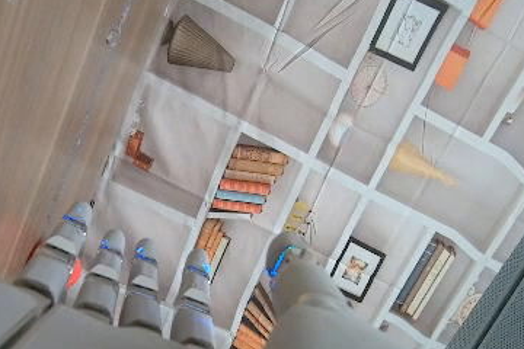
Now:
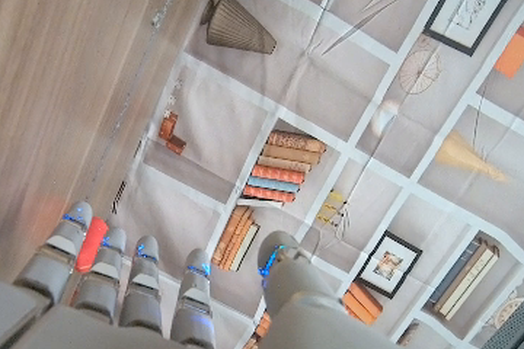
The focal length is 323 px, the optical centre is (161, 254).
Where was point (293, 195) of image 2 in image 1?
[260, 206]
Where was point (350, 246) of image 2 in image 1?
[318, 253]
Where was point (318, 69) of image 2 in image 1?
[275, 85]
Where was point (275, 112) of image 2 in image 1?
[238, 127]
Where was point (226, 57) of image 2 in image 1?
[188, 76]
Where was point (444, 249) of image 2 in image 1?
[405, 251]
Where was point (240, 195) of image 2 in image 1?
[210, 208]
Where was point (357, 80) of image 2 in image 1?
[313, 95]
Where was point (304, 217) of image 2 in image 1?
[273, 227]
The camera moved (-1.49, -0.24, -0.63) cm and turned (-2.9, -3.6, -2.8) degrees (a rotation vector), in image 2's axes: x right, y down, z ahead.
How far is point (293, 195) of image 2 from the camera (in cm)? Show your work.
Match in image 1: (260, 206)
Lens distortion: small
Corrected for the turn = (260, 206) rotated by (2.9, 3.6, 2.8) degrees = (286, 193)
Parallax in x = 286 - 293 = -7 px, too small to triangulate
Estimated depth ≈ 64.0 cm
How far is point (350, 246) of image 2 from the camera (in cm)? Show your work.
Match in image 1: (318, 253)
Lens distortion: small
Corrected for the turn = (318, 253) rotated by (2.9, 3.6, 2.8) degrees = (344, 245)
Parallax in x = 344 - 350 = -6 px, too small to triangulate
Estimated depth ≈ 66.5 cm
